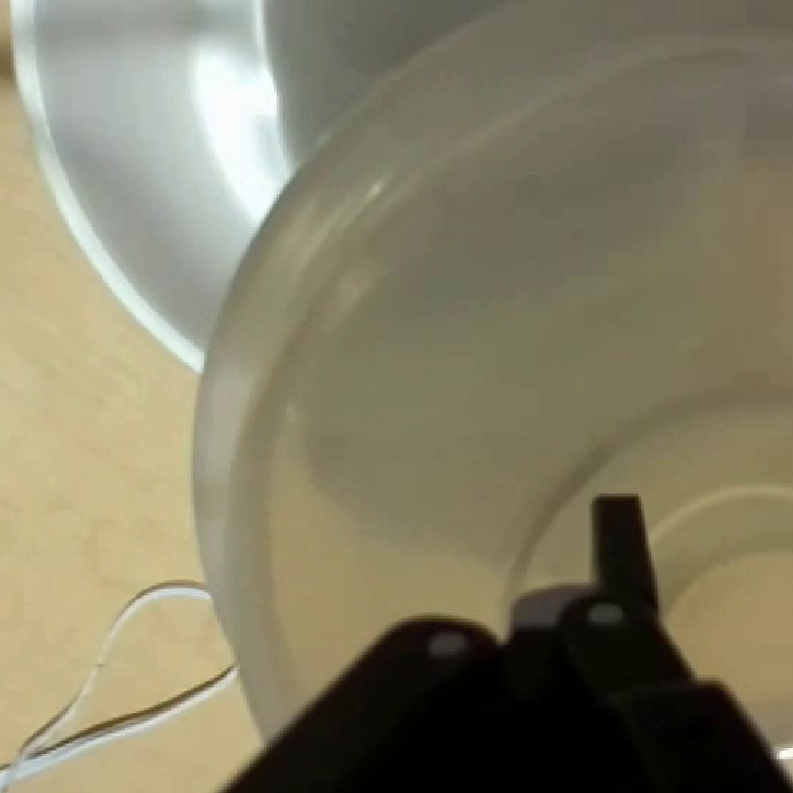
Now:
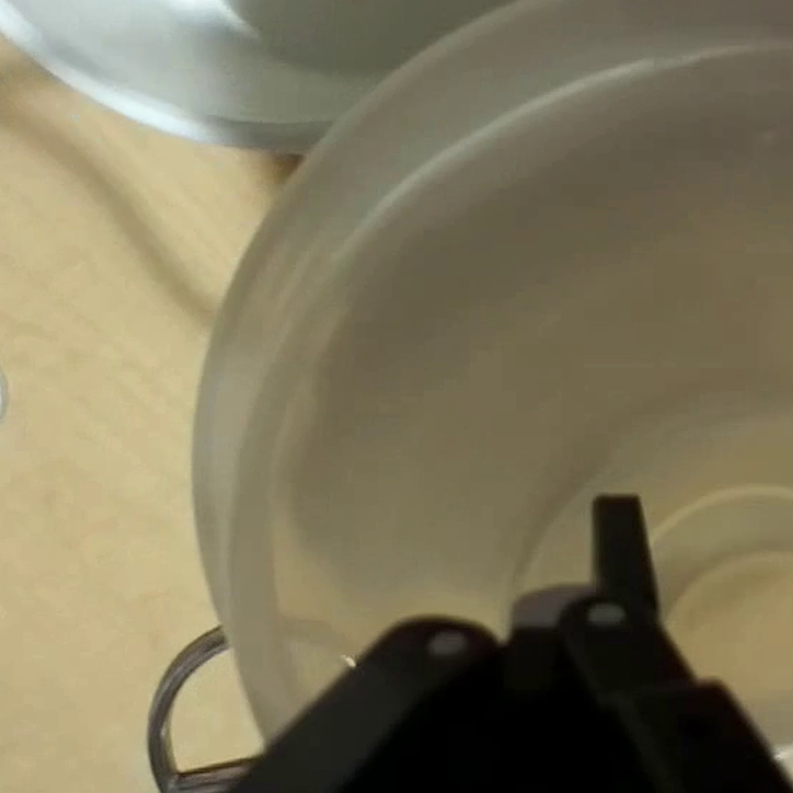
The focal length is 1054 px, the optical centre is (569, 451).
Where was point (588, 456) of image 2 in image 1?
moved
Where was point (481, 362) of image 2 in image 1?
hidden
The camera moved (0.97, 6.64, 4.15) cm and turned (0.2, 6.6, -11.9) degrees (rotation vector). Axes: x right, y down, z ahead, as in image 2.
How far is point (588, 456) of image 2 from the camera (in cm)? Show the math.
Match in image 1: it moved, so can't triangulate
Depth by eye ≈ 17.1 cm
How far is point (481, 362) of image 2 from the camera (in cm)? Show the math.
Match in image 1: hidden, so can't triangulate
Depth by eye ≈ 16.3 cm
